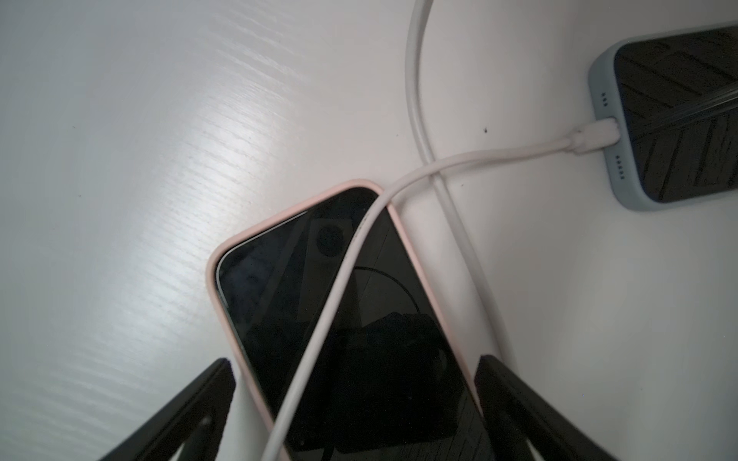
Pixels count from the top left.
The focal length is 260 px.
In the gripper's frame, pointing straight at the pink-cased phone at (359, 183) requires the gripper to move up.
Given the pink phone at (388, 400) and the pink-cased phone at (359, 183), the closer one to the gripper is the pink phone.
